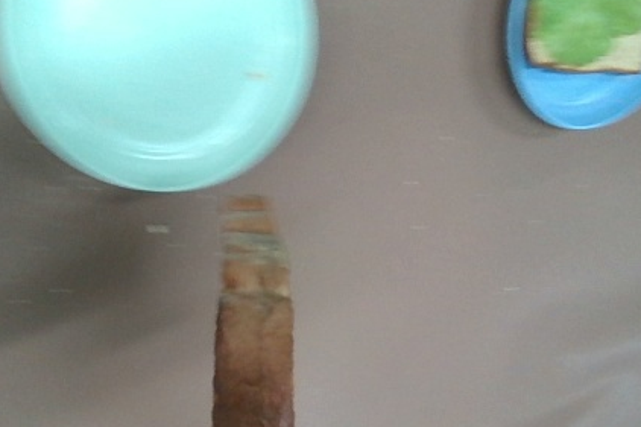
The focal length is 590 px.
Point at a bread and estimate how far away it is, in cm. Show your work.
Location: (252, 418)
Edge pixels: (215, 368), (291, 370)
Span in pixels = √((291 - 215)² + (370 - 368)²) = 76 px
Physical span ≈ 1.7 cm
Depth = focal length × physical span / span in pixels = 590 × 1.7 / 76 = 13.2 cm
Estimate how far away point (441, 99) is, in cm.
48.8
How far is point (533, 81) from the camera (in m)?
0.484
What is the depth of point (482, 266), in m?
0.586
